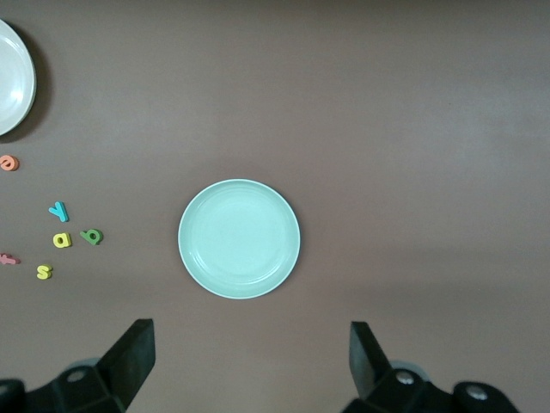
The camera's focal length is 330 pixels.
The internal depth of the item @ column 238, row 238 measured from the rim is 0.017 m.
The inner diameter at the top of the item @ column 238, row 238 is 0.188 m.
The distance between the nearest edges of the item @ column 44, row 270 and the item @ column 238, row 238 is 0.238 m.
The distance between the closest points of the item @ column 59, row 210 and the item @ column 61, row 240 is 0.021 m.
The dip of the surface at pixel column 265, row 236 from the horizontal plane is 2 deg.
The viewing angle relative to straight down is 7 deg.
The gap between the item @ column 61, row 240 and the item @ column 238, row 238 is 0.194 m.
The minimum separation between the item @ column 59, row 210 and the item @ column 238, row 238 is 0.198 m.
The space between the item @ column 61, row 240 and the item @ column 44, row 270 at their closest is 0.039 m.
